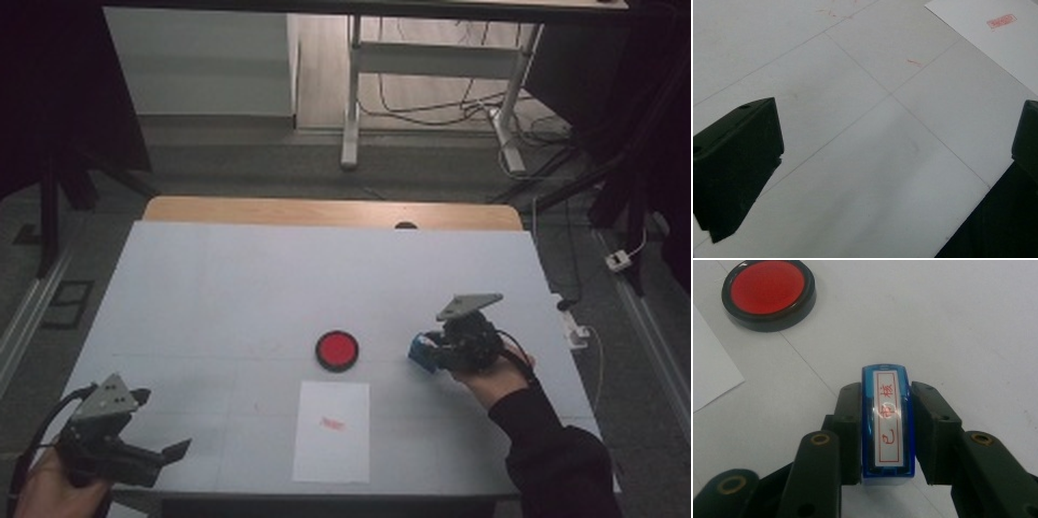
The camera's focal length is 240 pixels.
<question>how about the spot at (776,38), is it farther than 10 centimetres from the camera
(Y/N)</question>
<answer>Y</answer>
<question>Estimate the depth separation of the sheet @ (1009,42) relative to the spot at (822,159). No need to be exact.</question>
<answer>about 5 centimetres</answer>
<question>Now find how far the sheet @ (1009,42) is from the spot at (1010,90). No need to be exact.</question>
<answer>about 6 centimetres</answer>
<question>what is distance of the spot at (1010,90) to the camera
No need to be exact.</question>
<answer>about 21 centimetres</answer>
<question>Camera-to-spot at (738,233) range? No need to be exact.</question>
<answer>about 16 centimetres</answer>
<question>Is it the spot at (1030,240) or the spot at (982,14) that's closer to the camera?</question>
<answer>the spot at (1030,240)</answer>
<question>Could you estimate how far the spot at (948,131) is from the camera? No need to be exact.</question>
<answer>about 19 centimetres</answer>
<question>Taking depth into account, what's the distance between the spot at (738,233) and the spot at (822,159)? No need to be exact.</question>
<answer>about 7 centimetres</answer>
